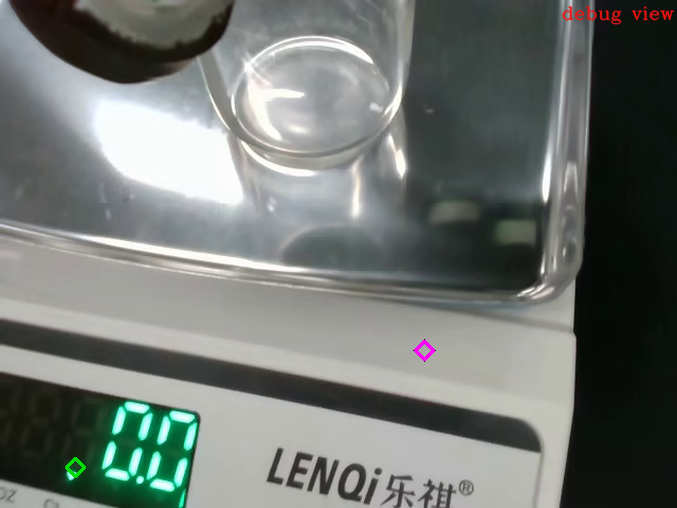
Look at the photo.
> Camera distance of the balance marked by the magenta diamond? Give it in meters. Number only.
0.150
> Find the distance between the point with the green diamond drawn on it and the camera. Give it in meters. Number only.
0.158
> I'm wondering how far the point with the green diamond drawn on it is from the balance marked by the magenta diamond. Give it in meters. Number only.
0.089
